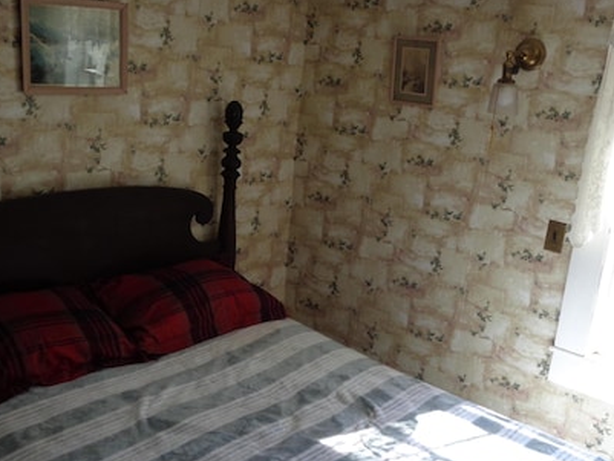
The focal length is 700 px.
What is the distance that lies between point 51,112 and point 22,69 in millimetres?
200

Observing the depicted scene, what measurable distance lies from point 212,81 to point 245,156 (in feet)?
1.40

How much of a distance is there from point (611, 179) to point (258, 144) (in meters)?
1.73

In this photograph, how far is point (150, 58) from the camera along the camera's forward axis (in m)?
3.08

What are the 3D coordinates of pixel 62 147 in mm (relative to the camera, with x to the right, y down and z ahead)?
(-981, -330, 2880)

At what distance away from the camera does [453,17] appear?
3.14 metres

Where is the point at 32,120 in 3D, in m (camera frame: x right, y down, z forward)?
(-1.05, -0.42, 2.77)

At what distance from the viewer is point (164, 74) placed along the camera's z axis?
3148mm

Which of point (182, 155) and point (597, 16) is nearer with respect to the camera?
point (597, 16)

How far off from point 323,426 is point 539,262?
4.04ft

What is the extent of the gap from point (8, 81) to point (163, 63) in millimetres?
688

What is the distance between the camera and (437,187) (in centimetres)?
329

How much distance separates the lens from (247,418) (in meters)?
2.37

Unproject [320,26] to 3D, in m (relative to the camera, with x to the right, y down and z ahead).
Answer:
(0.07, -1.04, 3.65)

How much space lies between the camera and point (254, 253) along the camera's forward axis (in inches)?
149

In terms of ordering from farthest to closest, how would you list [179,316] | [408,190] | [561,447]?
[408,190]
[179,316]
[561,447]

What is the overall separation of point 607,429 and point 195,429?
172 cm

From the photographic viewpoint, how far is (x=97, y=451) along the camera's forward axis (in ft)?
6.94

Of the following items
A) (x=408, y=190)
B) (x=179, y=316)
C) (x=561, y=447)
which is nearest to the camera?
(x=561, y=447)

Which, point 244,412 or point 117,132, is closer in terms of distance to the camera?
point 244,412

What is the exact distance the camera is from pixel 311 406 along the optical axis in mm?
2492

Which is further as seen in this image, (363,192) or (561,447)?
(363,192)

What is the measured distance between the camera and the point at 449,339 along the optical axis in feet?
10.9
